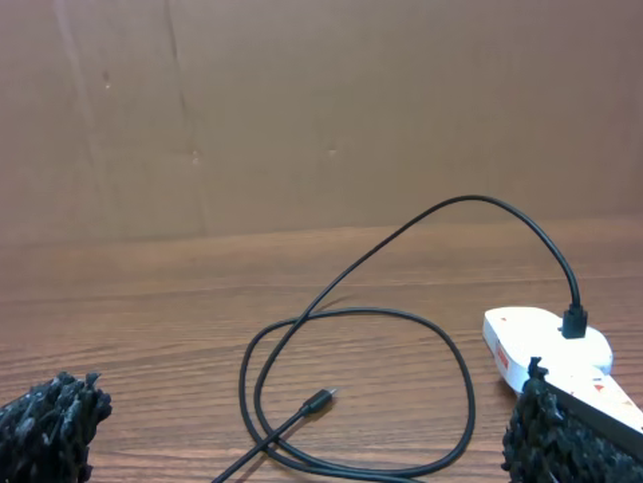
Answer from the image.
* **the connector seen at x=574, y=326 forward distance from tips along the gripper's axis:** 16.5 cm.
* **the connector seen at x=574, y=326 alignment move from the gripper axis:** Right 17.6 cm / down 9.9 cm.
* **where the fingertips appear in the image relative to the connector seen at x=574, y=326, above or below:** Below.
